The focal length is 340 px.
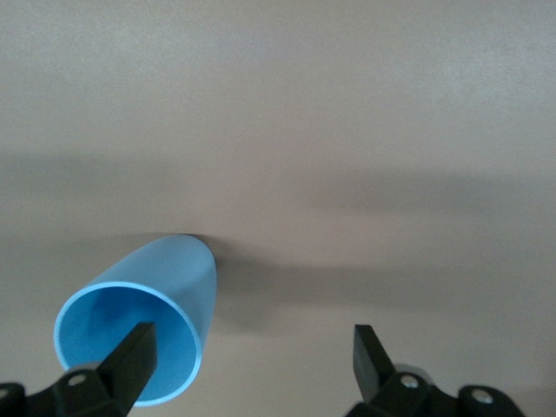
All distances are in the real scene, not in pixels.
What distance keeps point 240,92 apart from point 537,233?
0.257 metres

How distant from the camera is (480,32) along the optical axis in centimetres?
22.6

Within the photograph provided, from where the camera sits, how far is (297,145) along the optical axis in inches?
9.80

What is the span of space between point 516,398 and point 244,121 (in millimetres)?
355

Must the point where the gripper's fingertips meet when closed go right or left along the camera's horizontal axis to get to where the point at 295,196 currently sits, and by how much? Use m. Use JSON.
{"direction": "right", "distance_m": 0.023}

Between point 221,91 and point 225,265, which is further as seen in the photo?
point 225,265

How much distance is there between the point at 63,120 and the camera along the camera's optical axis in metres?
0.245

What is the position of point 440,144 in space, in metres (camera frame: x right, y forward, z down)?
(0.119, 0.247, -0.048)

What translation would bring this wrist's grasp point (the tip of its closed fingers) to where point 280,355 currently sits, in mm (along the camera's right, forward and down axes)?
(11, 140, 72)

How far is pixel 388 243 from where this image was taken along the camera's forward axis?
10.66 inches

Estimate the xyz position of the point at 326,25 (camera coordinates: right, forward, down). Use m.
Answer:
(0.031, 0.225, -0.124)

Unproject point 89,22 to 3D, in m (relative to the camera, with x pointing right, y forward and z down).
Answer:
(-0.130, 0.226, -0.127)

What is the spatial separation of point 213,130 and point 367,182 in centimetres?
12.1

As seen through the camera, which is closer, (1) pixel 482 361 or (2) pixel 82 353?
(2) pixel 82 353

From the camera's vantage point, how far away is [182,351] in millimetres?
213

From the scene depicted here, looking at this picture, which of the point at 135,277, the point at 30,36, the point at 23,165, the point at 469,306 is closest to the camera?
the point at 135,277

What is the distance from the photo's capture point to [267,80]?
0.774 ft

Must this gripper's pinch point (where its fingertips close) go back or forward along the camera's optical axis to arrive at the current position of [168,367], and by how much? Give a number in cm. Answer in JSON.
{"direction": "forward", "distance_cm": 4.3}

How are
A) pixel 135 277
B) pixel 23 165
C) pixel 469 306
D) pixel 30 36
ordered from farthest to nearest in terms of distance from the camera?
1. pixel 469 306
2. pixel 23 165
3. pixel 30 36
4. pixel 135 277

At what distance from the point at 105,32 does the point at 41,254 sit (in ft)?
0.605

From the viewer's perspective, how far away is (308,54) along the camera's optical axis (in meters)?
0.231

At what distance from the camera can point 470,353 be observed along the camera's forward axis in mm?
301

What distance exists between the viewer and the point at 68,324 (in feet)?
0.595

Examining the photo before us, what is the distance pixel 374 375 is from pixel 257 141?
7.02 inches

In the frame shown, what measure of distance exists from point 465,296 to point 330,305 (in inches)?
4.52

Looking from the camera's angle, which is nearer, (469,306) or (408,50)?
(408,50)

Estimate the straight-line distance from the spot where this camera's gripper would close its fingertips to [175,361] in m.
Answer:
0.078
